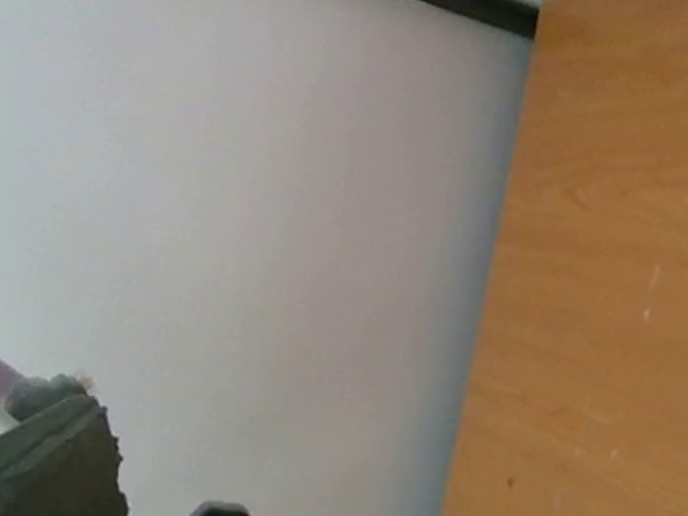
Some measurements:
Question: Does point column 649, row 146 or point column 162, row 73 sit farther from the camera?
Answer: point column 162, row 73

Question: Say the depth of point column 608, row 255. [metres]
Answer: roughly 0.608 meters

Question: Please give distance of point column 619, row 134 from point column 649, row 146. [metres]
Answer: roughly 0.039 meters

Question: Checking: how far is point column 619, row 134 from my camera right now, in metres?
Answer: roughly 0.615 meters

